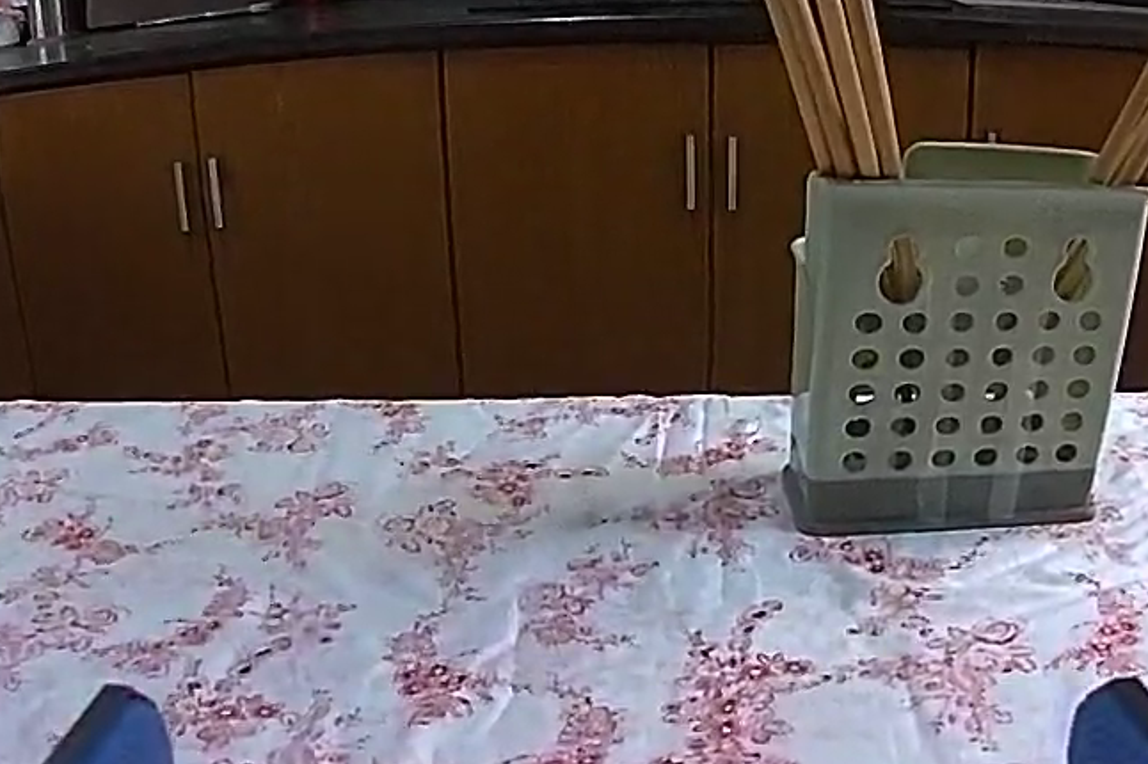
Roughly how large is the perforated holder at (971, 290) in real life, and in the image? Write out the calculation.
Physical span ≈ 15.5 cm
Edges: (957, 527), (978, 145)
Apparent span = √((978 − 957)² + (527 − 145)²) = 383 px
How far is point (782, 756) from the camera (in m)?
0.306
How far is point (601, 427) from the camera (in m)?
0.522
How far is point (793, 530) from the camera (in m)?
0.430
